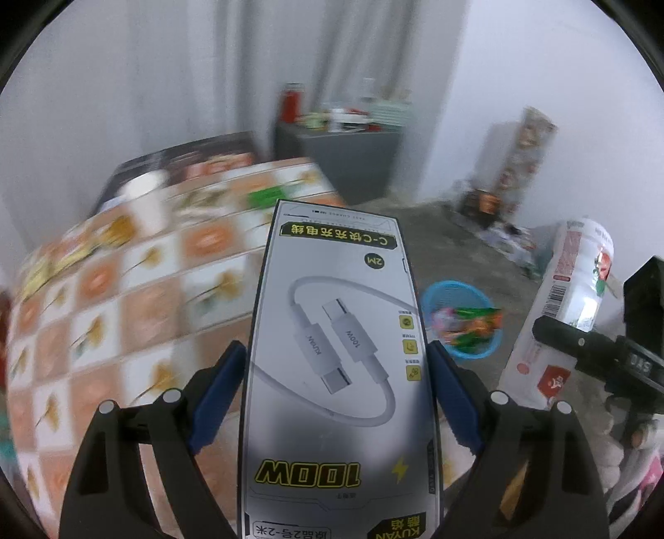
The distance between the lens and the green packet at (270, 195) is 40.0 cm.
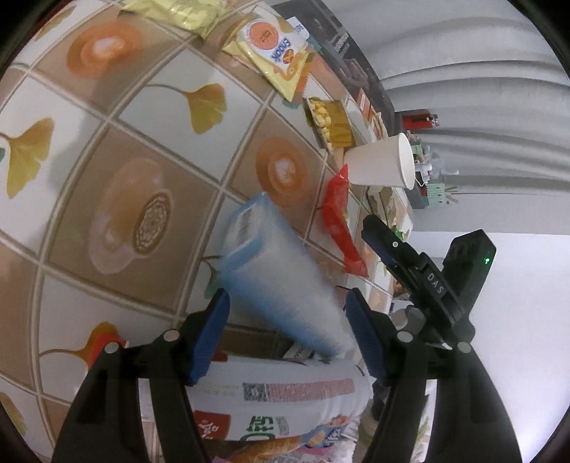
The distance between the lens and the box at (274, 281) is 13.0 cm.
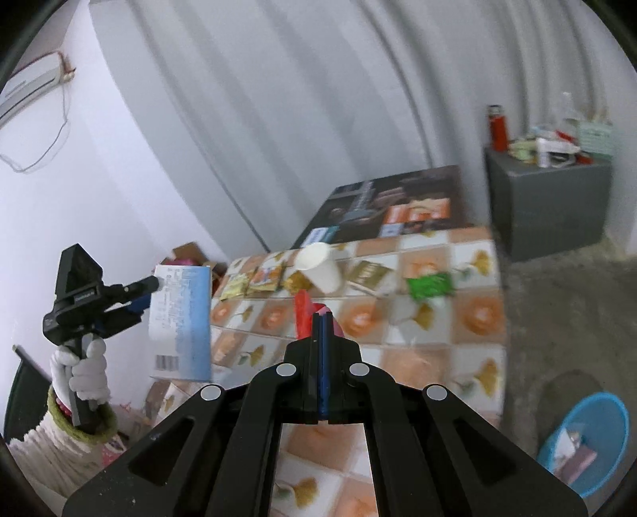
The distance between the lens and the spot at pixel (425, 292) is 36.1 cm.
